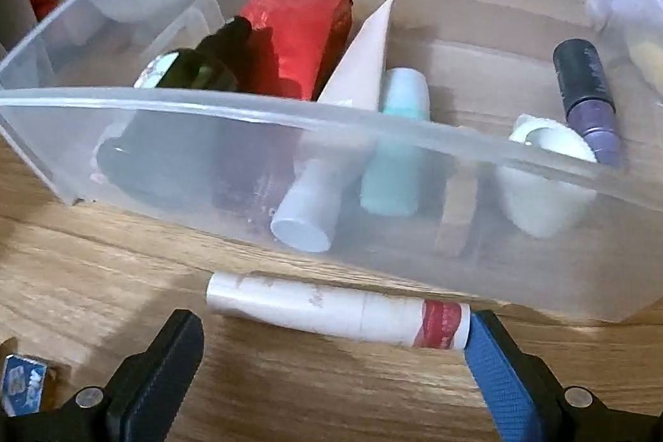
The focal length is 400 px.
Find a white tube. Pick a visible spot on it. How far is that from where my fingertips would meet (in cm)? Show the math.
Where the fingertips would meet: pixel (333, 324), depth ~ 12.9 cm
White tube: pixel (329, 311), depth ~ 11.4 cm
Forward = object depth - fingertip depth = 11.4 - 12.9 = -1.5 cm
Right of the fingertips ~ -0.1 cm
Down from the fingertips ~ -0.8 cm
Total distance = sqrt(forward**2 + right**2 + down**2) = sqrt((-1.5)**2 + (-0.1)**2 + (-0.8)**2) = 1.7 cm
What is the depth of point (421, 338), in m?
0.108
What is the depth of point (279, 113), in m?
0.077
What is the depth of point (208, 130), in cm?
8.8
